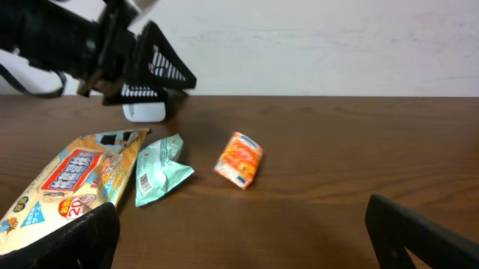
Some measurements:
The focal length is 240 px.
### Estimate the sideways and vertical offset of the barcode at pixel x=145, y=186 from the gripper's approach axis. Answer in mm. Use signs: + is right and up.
[-118, -119]

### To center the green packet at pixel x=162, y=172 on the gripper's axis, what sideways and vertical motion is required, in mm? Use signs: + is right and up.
[-98, -104]

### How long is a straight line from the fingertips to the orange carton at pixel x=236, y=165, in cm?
23.5

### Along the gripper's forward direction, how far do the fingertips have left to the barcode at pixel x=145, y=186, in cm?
18.1

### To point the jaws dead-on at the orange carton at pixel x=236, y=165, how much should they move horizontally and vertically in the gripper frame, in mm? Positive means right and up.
[-2, -105]

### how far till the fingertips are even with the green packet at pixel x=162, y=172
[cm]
19.0

